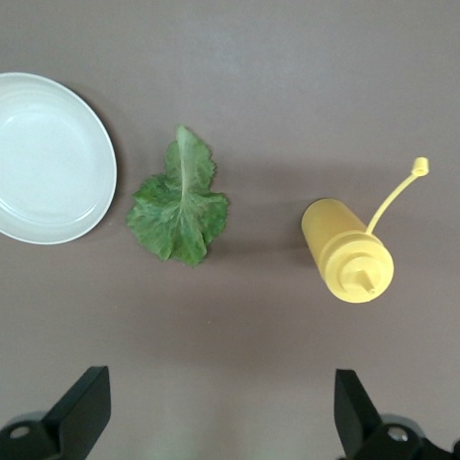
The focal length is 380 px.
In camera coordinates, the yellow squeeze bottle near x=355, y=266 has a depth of 329 millimeters.
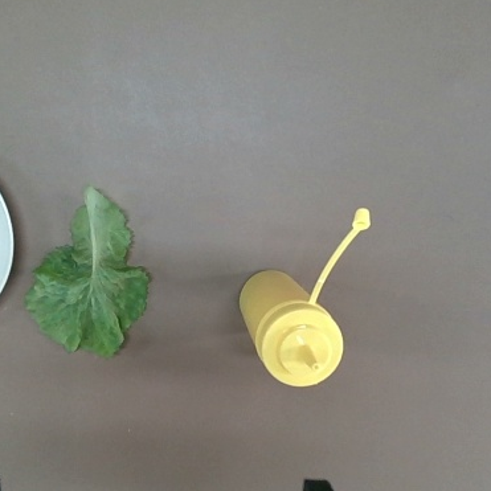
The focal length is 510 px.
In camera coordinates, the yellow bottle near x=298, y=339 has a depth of 372 millimeters.
